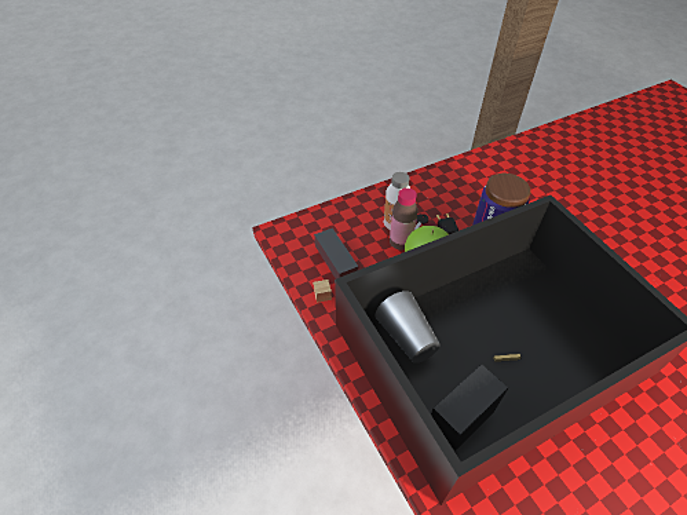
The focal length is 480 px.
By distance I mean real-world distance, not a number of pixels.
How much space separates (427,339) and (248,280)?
3.865 feet

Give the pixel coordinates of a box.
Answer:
[468,405]

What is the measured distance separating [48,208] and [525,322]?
1.951 meters

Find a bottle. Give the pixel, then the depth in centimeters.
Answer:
(404, 218), 80.5 centimeters

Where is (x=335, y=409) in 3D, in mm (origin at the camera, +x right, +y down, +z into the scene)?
(-23, 460, 1429)

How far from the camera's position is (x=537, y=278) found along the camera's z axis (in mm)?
817

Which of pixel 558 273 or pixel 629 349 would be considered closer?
pixel 629 349

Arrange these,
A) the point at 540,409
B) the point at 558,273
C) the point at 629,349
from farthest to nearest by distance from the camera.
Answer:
the point at 558,273 > the point at 629,349 > the point at 540,409

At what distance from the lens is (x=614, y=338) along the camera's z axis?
73.8cm

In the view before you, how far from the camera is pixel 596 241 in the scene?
715 mm

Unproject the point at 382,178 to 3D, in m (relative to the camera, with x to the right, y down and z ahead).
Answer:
(0.174, -0.349, 2.127)

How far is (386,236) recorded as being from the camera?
2.914 feet

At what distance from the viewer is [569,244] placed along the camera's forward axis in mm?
767

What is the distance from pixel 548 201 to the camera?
2.538ft

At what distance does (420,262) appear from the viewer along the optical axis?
2.363 feet

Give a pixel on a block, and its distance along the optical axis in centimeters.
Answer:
(335, 254), 81.9 centimeters

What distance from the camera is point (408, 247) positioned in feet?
2.614

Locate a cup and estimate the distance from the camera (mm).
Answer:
(408, 327), 685 mm

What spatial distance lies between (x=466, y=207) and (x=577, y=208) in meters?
0.225

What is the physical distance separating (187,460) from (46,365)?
0.580 meters

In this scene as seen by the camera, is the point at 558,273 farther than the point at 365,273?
Yes
